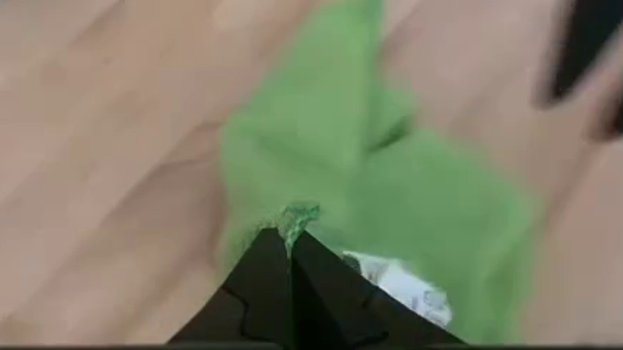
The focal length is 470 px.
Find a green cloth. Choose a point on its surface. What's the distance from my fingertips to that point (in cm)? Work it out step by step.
Where the fingertips would meet: pixel (292, 247), depth ~ 10.9 cm
Green cloth: pixel (329, 149), depth ~ 24.9 cm
Ahead = object depth - fingertip depth = 24.9 - 10.9 = 14.0 cm
Right of the fingertips ~ 3.3 cm
Down from the fingertips ~ -2.8 cm
Total distance = sqrt(ahead**2 + right**2 + down**2) = sqrt(14.0**2 + 3.3**2 + (-2.8)**2) = 14.7 cm
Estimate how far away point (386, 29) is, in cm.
29.5
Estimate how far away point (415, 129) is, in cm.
27.2
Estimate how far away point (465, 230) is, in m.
0.253
